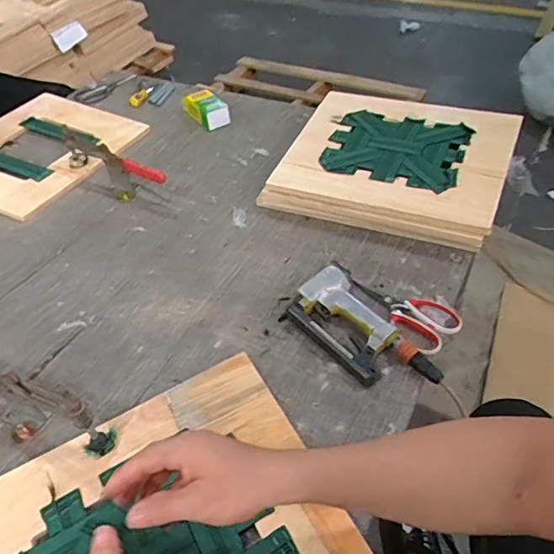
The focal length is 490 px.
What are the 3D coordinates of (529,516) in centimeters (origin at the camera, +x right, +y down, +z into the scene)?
(20.6, 19.6, 40.3)

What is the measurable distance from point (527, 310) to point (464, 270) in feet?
2.22

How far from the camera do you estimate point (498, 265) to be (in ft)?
5.05

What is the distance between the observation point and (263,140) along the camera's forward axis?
48.47 inches

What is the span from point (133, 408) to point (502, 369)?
1017mm

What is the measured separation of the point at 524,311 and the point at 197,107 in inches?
41.72

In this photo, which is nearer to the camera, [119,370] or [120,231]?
[119,370]

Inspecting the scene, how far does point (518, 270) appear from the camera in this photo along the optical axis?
1488mm

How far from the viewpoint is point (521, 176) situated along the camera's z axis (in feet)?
3.44

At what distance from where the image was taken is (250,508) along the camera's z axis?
41.3 cm

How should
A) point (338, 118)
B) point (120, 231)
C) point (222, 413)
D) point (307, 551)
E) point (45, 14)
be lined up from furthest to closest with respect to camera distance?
point (45, 14)
point (338, 118)
point (120, 231)
point (222, 413)
point (307, 551)

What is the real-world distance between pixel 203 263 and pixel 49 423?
1.195ft

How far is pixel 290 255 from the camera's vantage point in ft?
2.99

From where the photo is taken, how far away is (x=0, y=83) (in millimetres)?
1523

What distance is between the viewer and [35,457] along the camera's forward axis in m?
0.65

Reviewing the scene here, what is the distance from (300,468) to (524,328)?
1152 millimetres

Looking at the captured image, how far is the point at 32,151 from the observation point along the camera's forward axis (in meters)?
1.25

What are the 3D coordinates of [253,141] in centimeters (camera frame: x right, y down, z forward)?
(-5.8, -33.9, 122.9)

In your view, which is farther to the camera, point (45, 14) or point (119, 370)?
point (45, 14)

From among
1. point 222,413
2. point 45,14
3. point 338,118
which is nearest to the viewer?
point 222,413

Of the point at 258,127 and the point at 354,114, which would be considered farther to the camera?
the point at 258,127

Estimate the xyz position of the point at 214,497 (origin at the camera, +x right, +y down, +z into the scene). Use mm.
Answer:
(-52, 184, 413)

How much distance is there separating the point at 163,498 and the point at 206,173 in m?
0.83
